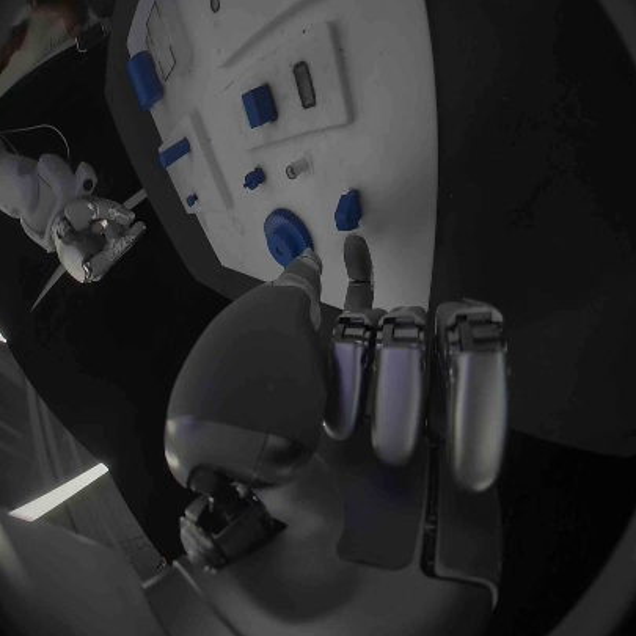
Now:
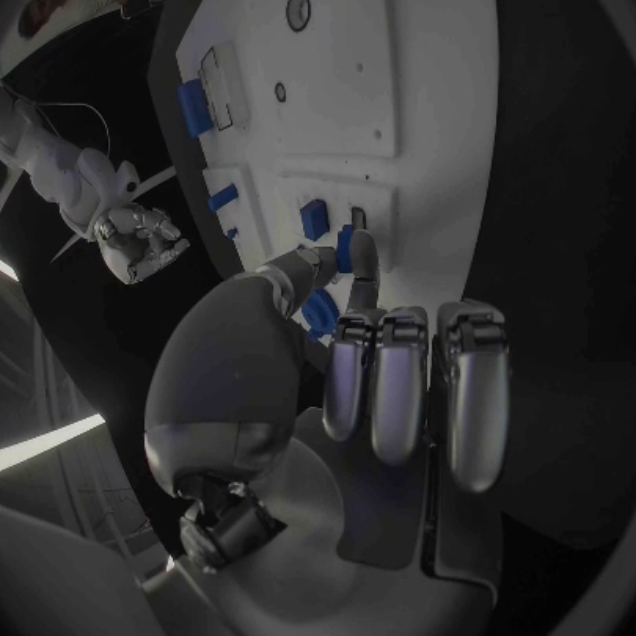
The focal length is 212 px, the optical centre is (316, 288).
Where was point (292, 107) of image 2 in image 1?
[226, 10]
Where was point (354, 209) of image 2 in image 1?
[296, 68]
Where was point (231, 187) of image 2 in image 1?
[183, 141]
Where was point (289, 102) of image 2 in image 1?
[223, 8]
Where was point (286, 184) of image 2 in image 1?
[230, 94]
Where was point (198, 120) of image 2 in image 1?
[147, 87]
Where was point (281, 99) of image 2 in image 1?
[216, 9]
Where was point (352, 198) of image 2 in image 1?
[292, 57]
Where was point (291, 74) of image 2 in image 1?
out of view
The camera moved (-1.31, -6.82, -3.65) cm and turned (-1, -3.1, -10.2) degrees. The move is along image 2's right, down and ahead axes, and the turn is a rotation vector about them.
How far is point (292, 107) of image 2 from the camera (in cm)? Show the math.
In image 1: (226, 10)
Lens distortion: too large to triangulate
Estimated depth ≈ 12.9 cm
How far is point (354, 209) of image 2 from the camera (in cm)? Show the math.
In image 1: (296, 68)
Lens distortion: too large to triangulate
Estimated depth ≈ 13.8 cm
